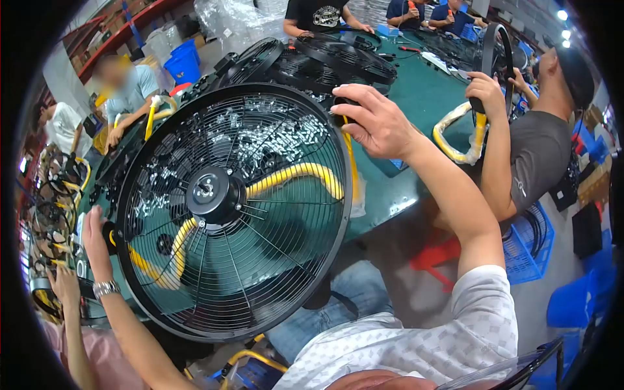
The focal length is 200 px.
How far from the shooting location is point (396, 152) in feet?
0.89

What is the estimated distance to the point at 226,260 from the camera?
26.9 cm

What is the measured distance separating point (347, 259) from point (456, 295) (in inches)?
36.95

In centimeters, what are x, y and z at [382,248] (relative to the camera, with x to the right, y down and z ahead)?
(38.1, 29.8, 115.3)

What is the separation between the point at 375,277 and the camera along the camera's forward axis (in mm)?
567

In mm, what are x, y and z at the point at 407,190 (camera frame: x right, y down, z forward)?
(233, -24, 500)

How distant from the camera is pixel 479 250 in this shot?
243 mm

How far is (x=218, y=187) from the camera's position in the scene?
0.28 meters

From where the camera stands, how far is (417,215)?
1.11 m

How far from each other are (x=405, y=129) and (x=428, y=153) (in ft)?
0.18

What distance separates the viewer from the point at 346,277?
0.59 metres

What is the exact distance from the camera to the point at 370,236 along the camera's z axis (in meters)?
1.19

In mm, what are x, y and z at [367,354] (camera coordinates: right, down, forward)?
(73, 240, 236)

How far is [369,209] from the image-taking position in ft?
1.62

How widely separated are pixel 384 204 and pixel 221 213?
382 millimetres
